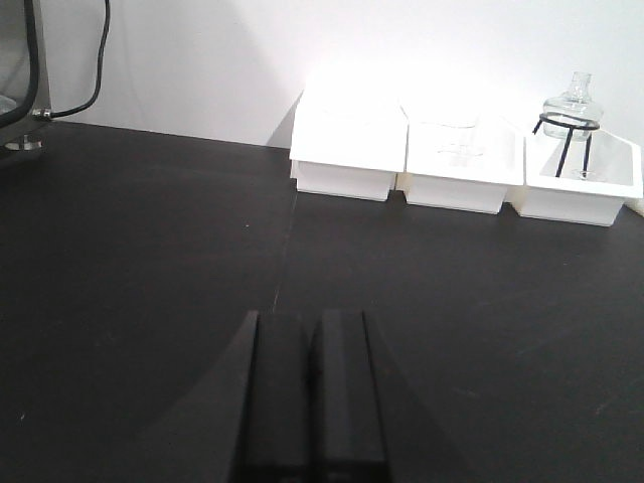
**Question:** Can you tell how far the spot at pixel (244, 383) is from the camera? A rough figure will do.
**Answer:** approx. 9 cm

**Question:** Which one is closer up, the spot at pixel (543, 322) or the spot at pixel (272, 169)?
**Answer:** the spot at pixel (543, 322)

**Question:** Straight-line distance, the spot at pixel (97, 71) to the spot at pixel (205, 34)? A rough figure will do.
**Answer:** approx. 18 cm

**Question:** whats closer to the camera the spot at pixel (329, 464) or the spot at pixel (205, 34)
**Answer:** the spot at pixel (329, 464)

